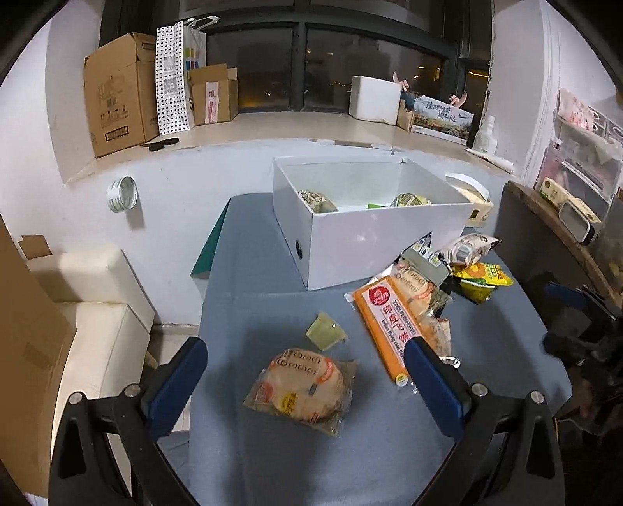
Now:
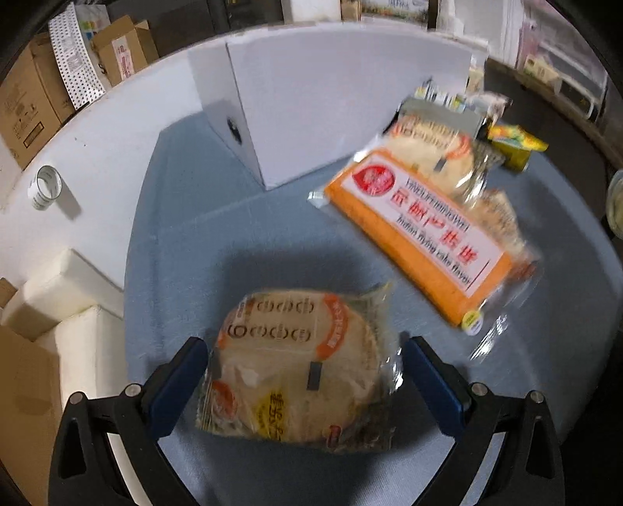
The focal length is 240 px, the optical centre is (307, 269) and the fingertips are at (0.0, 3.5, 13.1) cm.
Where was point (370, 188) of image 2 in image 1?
[375, 300]
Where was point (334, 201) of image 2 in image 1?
[356, 302]
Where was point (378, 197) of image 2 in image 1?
[377, 306]
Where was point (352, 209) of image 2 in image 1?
[363, 309]
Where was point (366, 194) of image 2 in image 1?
[372, 302]
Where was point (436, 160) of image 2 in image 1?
[410, 296]
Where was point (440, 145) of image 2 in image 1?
[413, 289]
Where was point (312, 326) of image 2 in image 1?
[317, 369]
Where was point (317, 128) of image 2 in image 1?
[355, 259]
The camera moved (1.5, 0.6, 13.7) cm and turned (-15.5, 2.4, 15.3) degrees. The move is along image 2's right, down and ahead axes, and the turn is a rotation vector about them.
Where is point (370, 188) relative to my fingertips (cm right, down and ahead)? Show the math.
Same point in image 1: (375, 300)
Lens distortion: too large to triangulate
Depth ≈ 14.4 cm
Right of the camera ≈ 4.1 cm
Down from the camera ≈ -5.2 cm
From the fingertips = (right, down, depth) - fingertips = (4.1, -5.2, 14.4) - (0.0, 3.5, 13.1) = (4.1, -8.7, 1.3) cm
Would the fingertips close on that exact spot? no
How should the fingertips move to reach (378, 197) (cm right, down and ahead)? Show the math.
Same point in image 1: (377, 306)
Lens distortion: too large to triangulate
Depth ≈ 14.0 cm
Right of the camera ≈ 4.5 cm
Down from the camera ≈ -4.5 cm
From the fingertips = (right, down, depth) - fingertips = (4.5, -4.5, 14.0) - (0.0, 3.5, 13.1) = (4.5, -8.0, 0.9) cm
Would the fingertips close on that exact spot? no
